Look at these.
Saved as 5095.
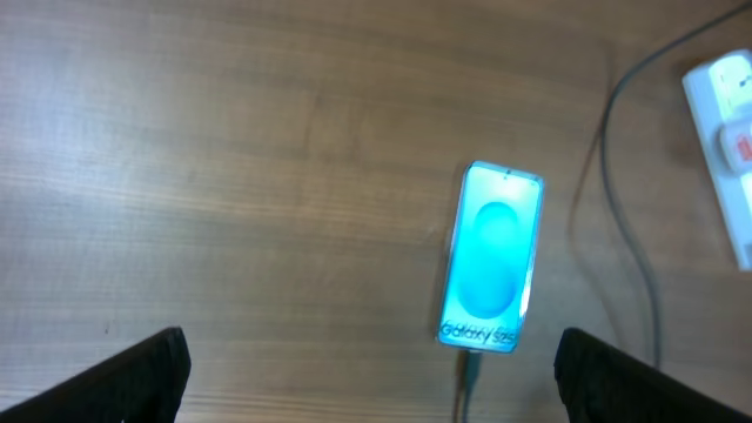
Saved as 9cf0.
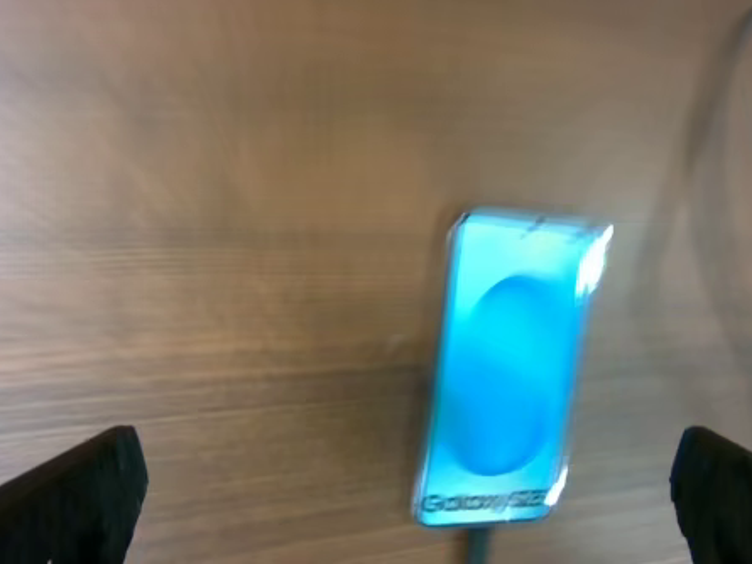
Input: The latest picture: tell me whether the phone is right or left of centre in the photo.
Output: right
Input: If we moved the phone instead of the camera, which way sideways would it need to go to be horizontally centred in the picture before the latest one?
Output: left
